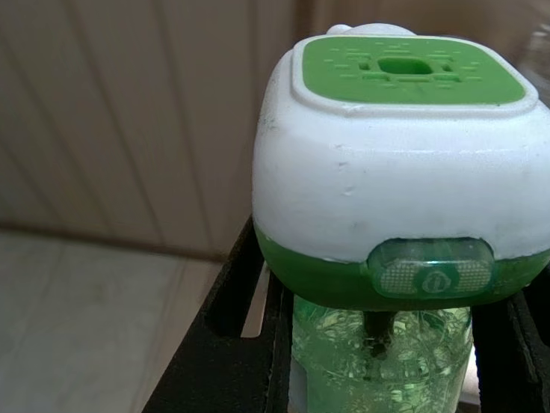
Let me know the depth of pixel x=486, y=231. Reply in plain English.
I'd estimate 7.3 cm.
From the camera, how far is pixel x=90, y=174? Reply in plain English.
I'd estimate 111.6 cm.
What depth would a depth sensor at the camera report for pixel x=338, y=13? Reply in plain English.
Maybe 55.6 cm.
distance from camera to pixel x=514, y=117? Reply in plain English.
The camera is 7.6 cm from pixel x=514, y=117.
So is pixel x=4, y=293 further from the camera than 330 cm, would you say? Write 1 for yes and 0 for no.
0
